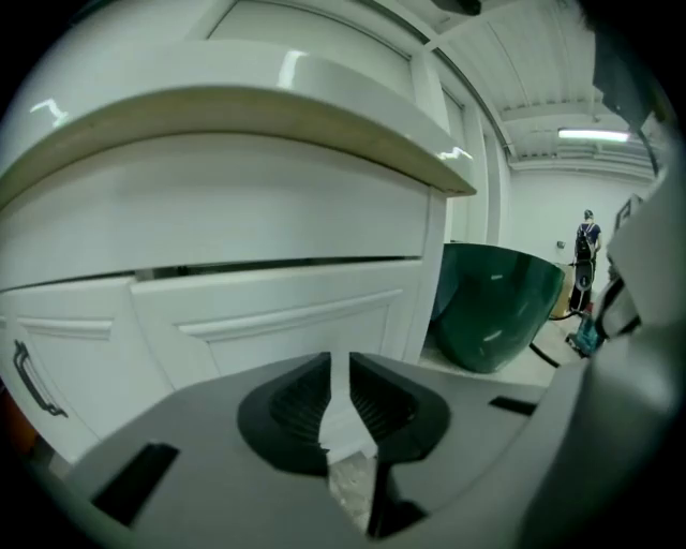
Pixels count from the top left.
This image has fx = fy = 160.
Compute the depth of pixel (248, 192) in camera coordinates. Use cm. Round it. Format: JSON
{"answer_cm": 9}
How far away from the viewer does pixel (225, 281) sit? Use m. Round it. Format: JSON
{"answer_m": 0.10}
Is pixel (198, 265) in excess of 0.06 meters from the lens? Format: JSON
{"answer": true}
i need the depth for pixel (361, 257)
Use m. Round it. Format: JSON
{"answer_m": 0.16}
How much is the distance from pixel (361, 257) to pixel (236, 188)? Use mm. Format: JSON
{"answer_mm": 121}
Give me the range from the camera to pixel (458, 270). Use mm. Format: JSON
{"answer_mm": 581}
